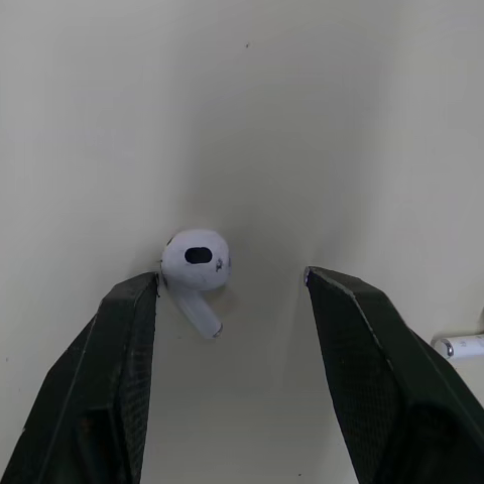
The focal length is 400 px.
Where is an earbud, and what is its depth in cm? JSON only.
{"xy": [197, 257], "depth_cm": 9.8}
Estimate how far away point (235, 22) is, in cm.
8.8
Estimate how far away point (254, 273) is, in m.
0.103
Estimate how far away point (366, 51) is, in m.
0.092
